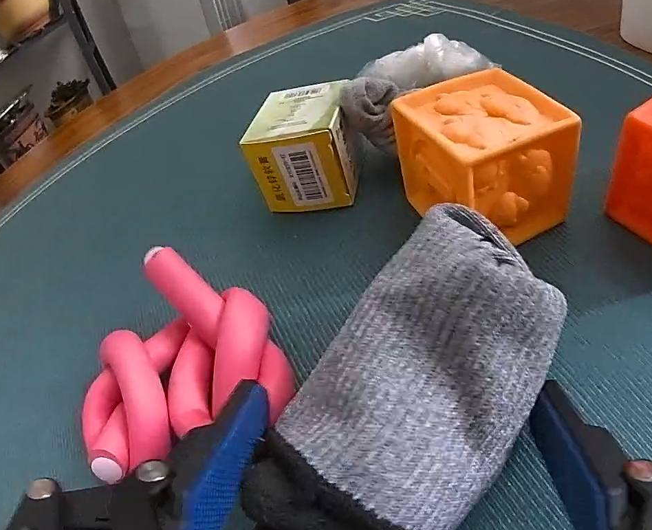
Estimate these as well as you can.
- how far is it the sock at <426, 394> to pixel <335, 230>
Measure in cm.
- Somewhere around 11.4cm.
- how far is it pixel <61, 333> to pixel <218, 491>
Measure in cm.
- Somewhere around 18.2cm.
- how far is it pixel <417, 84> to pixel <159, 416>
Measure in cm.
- Somewhere around 22.2cm.
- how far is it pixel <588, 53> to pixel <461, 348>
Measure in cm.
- Somewhere around 30.7cm.
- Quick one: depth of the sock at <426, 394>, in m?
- Around 0.093m.
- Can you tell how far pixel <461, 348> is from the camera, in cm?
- Looks like 9.4cm.
